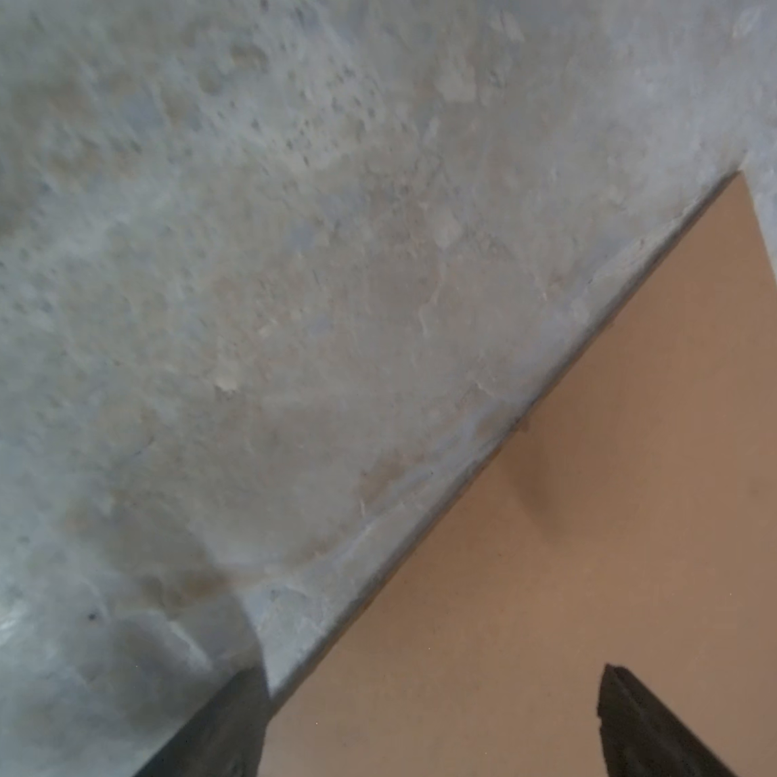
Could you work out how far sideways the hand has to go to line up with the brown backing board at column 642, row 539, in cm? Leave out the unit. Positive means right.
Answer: 6.2
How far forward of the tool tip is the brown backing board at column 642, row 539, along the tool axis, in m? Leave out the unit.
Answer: 0.044
